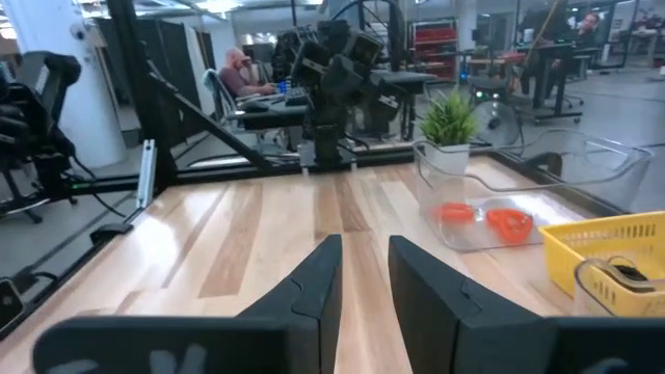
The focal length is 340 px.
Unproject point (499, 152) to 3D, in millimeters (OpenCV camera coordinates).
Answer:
(355, -81, 721)

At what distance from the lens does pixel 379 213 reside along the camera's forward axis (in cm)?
53.9

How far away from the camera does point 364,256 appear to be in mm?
428

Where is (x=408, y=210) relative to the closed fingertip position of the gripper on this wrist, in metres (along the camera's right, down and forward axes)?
(0.109, 0.014, 0.429)

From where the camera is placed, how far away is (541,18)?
11.610 ft

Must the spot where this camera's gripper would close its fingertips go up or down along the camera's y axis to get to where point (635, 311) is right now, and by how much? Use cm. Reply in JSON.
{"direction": "down", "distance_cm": 7.3}

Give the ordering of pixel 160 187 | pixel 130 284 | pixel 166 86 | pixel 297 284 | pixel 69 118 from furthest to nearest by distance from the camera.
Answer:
1. pixel 69 118
2. pixel 160 187
3. pixel 166 86
4. pixel 130 284
5. pixel 297 284

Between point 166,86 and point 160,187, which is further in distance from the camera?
point 160,187

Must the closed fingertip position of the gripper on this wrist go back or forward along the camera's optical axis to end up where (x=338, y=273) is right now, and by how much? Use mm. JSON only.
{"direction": "back", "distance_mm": 28}

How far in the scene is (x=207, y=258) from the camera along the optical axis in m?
0.45

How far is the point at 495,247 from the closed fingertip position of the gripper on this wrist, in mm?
369

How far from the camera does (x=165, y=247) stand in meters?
0.49

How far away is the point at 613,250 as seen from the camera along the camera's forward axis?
1.163ft

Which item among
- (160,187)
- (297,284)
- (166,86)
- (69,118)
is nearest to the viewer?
(297,284)

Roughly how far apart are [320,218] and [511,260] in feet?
0.90

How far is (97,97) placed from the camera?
3.39 m

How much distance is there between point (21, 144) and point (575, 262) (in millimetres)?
936

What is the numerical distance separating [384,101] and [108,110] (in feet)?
12.67

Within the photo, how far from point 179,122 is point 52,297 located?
454 millimetres

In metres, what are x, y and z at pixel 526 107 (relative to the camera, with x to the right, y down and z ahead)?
(2.095, -0.896, 3.650)

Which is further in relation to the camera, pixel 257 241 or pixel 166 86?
pixel 166 86

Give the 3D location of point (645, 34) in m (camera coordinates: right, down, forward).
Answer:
(3.445, -1.714, 3.702)

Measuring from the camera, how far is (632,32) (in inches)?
145.67

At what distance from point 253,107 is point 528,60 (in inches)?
139.52

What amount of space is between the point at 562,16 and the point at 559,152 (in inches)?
161.71

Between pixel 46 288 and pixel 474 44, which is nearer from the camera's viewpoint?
pixel 46 288

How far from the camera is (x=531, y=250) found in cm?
40.7
